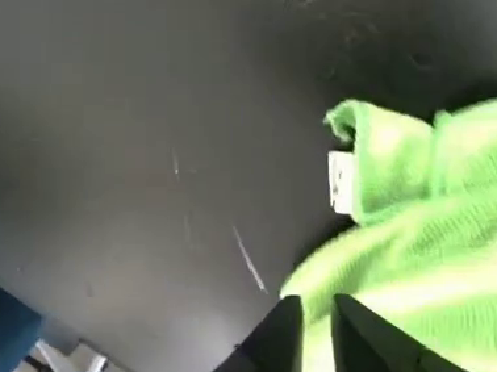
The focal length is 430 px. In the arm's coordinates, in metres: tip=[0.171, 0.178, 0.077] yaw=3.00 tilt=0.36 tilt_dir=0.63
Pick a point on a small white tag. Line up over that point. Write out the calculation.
Small white tag: pixel (341, 159)
Where the gripper would land: (346, 196)
Offset right in the image: about -0.005 m
Offset up in the image: about 0.008 m
Image right, in the arm's axes = (cos(yaw), sin(yaw)) = (cos(3.00), sin(3.00)) = (-0.990, 0.141)
Image up, in the arm's axes = (-sin(yaw), cos(yaw)) = (-0.141, -0.990)
Move = offset right * image right + offset up * image up = -0.005 * (-0.990, 0.141) + 0.008 * (-0.141, -0.990) = (0.004, -0.009) m
Target = tip + move = (0.171, 0.178) + (0.004, -0.009) = (0.175, 0.169) m
Length of the move = sqrt(0.004^2 + (-0.009)^2) = 0.010 m
Lined up before the move (within 0.02 m)? 0.010 < 0.02, so yes
